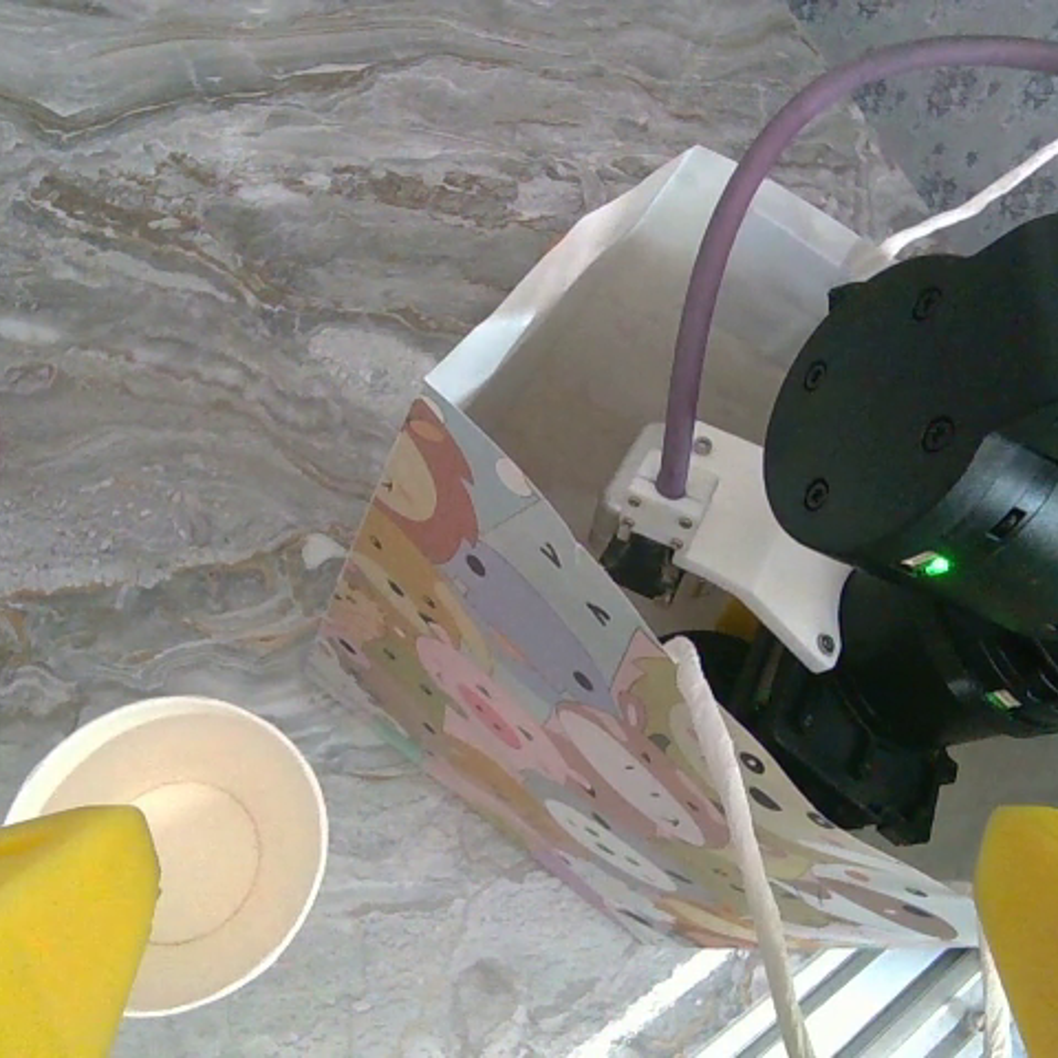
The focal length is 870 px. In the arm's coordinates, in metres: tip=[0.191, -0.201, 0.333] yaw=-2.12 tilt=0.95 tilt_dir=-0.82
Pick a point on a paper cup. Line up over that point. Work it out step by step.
Paper cup: pixel (225, 792)
Spot straight below the gripper: (301, 923)
Gap right in the picture ≈ -0.038 m
Gap up in the picture ≈ 0.048 m
Picture right, in the arm's axes = (cos(yaw), sin(yaw)) = (cos(-2.12), sin(-2.12)) = (-0.522, -0.853)
Picture up, in the arm's axes = (-sin(yaw), cos(yaw)) = (0.853, -0.522)
Move = gap right · picture right + gap up · picture up = -0.038 · (-0.522, -0.853) + 0.048 · (0.853, -0.522) = (0.061, 0.007) m
Target = tip + move = (0.191, -0.201) + (0.061, 0.007) = (0.252, -0.194) m
Distance to move = √(0.061² + 0.007²) = 0.061 m
Lined up before the move (within 0.02 m)? 0.061 ≥ 0.02, so no
